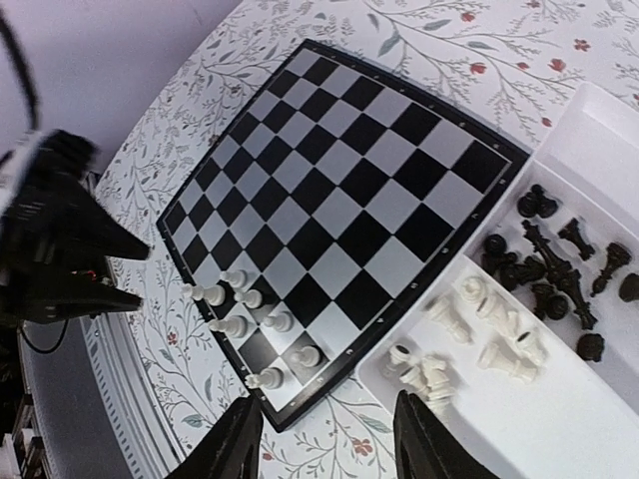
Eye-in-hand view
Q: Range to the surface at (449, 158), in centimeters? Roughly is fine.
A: Approx. 23 centimeters
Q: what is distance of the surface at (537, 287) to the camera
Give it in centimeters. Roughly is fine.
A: Approx. 19 centimeters
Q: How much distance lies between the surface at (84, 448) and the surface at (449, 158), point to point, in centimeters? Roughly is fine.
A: Approx. 65 centimeters
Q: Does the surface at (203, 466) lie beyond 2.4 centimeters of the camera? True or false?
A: True
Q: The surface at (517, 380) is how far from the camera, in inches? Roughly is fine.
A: Approx. 7 inches
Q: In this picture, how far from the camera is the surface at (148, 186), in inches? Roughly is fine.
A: Approx. 17 inches
